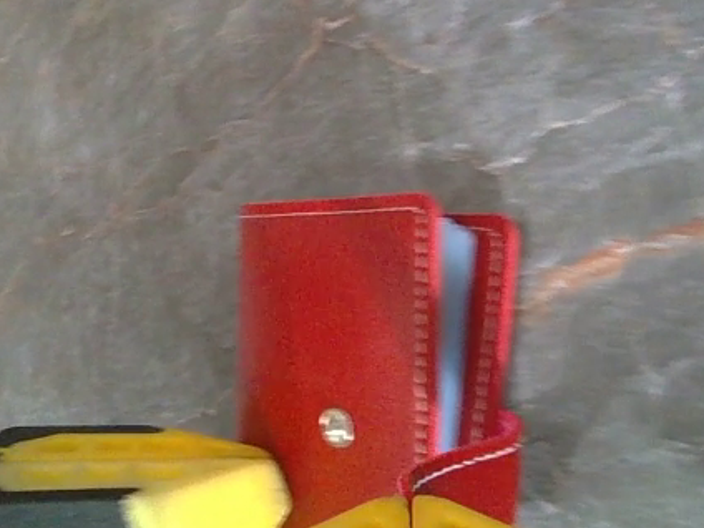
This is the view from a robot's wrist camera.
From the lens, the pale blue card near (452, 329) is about 13.6 cm away.
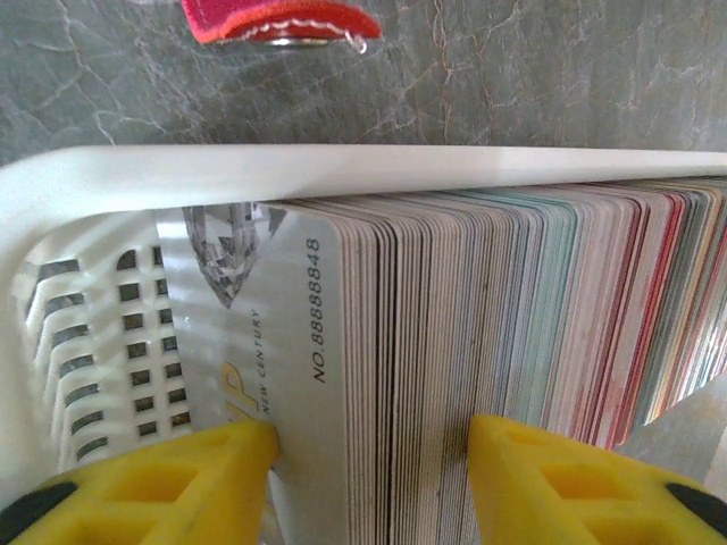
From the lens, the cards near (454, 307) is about 7.9 cm away.
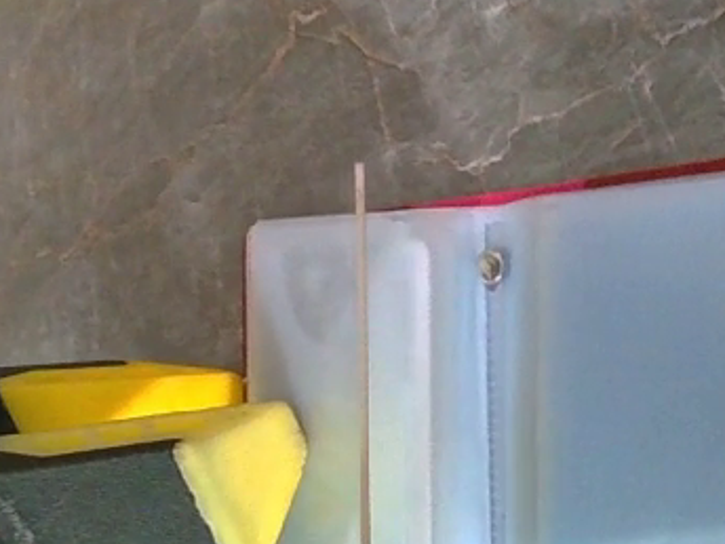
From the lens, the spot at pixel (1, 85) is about 36.8 cm away.
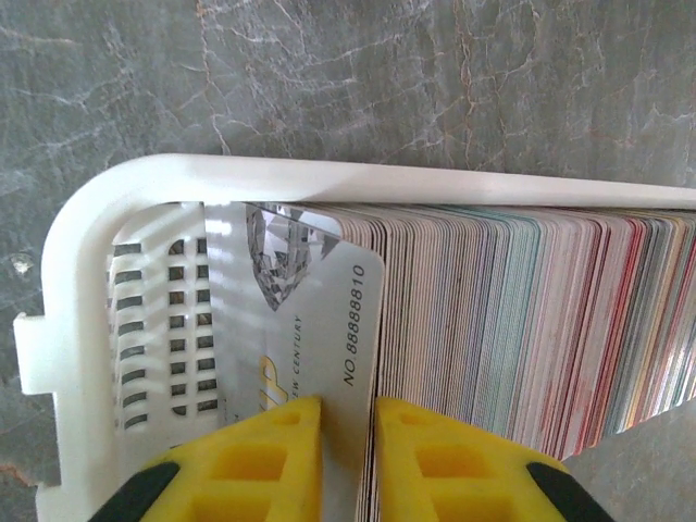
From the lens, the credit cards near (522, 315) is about 11.1 cm away.
